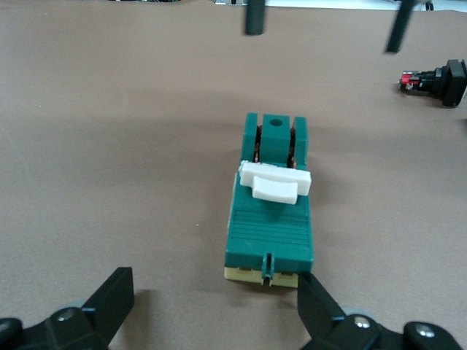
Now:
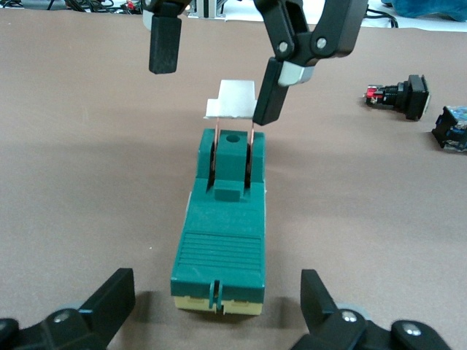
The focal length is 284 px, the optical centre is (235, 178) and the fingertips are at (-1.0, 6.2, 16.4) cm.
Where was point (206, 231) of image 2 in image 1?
[256, 209]
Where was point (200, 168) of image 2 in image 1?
[245, 151]
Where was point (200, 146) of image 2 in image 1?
[245, 129]
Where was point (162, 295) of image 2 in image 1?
[211, 267]
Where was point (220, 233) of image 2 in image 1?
[269, 211]
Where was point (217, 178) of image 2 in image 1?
[262, 160]
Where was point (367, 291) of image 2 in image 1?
[406, 270]
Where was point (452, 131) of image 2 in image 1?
out of view
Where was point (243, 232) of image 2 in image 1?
[290, 211]
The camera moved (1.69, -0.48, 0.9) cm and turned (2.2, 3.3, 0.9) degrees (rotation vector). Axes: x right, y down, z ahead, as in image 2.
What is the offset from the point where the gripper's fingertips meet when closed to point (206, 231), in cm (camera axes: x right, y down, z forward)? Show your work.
Match in image 1: (256, 209)
Lens distortion: small
With the camera's turn undone = (256, 209) rotated by (-2.2, -3.3, -0.9) degrees = (240, 220)
Disparity in x = 240 - 206 = 34 px
Pixels from centre = 240 - 235 = 5 px
Depth = (focal length * move right - pixels from centre * move ahead) / disparity = (284 * 1.69 - 5 * 0.9) / 34 = (479.96 - 4.5) / 34 = 475.46 / 34 = 14.0 cm
Right of the camera = (x - centre x) * depth / focal length = (206 - 235) * 14.0 / 284 = -1.4 cm
Down from the camera = (y - centre y) * depth / focal length = (231 - 178) * 14.0 / 284 = 2.6 cm
From the fingertips = (right, down, depth) - fingertips = (-1.4, 2.6, 14.0) - (-1.0, 6.2, 16.4) = (-0.4, -3.6, -2.4) cm
Between the fingers? no
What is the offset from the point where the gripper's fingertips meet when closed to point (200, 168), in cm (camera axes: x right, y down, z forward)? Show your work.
Match in image 1: (245, 151)
Lens distortion: small
With the camera's turn undone = (245, 151) rotated by (-2.2, -3.3, -0.9) degrees = (228, 162)
Disparity in x = 228 - 200 = 28 px
Pixels from centre = 228 - 235 = -7 px
Depth = (focal length * move right - pixels from centre * move ahead) / disparity = (284 * 1.69 - (-7) * 0.9) / 28 = (479.96 - (-6.3)) / 28 = 486.26 / 28 = 17.4 cm
Right of the camera = (x - centre x) * depth / focal length = (200 - 235) * 17.4 / 284 = -2.1 cm
Down from the camera = (y - centre y) * depth / focal length = (168 - 178) * 17.4 / 284 = -0.6 cm
From the fingertips = (right, down, depth) - fingertips = (-2.1, -0.6, 17.4) - (-1.0, 6.2, 16.4) = (-1.1, -6.8, 1.0) cm
Between the fingers? no
